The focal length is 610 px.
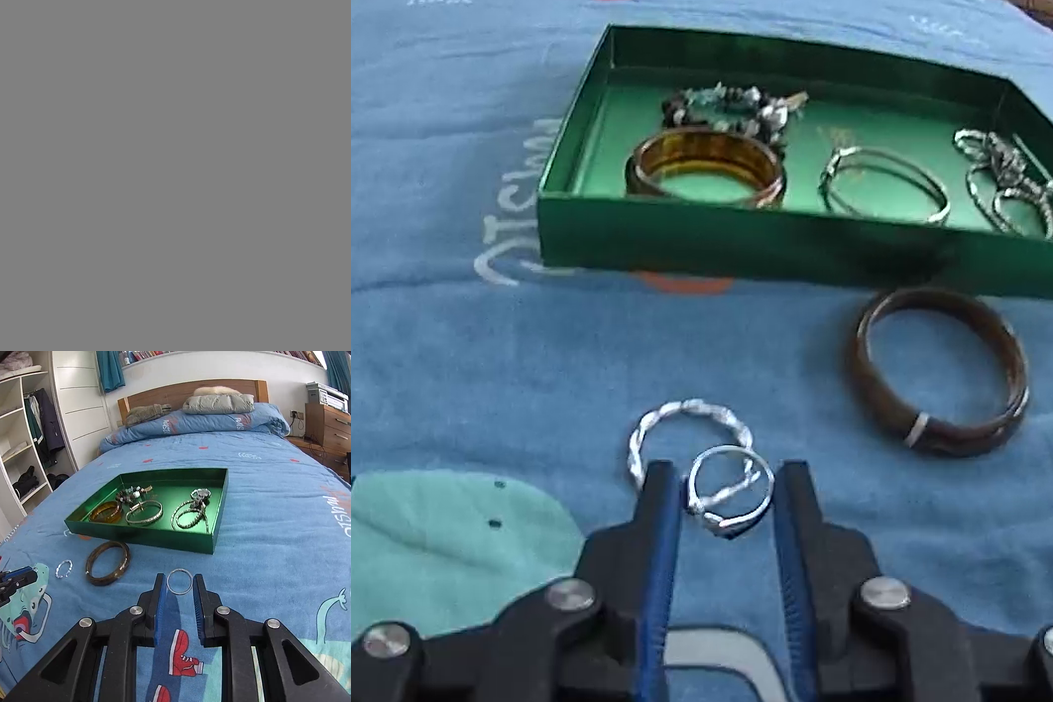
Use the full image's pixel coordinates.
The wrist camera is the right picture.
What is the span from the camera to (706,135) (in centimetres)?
29.8

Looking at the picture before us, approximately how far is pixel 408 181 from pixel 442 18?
302 mm

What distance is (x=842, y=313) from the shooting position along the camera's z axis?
0.780ft

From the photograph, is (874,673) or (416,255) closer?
(874,673)

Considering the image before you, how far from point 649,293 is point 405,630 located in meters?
0.177

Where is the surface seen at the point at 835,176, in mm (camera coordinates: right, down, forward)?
(70, -92, 307)

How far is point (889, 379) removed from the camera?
217 mm

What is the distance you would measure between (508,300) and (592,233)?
0.042 meters

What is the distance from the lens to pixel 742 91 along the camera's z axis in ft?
1.135

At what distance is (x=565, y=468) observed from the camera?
0.186 meters

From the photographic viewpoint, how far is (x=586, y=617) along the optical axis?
0.249 feet

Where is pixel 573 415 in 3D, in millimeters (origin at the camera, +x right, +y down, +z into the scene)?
(-43, 21, 199)

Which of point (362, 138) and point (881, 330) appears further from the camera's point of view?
point (362, 138)

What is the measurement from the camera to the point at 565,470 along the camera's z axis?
0.186m

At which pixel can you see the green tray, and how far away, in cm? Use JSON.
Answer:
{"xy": [836, 255], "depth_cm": 23.7}

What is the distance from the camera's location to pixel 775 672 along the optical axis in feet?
0.498

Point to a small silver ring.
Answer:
(729, 493)

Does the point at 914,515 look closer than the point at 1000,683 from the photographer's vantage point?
No

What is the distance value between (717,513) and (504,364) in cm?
9.1
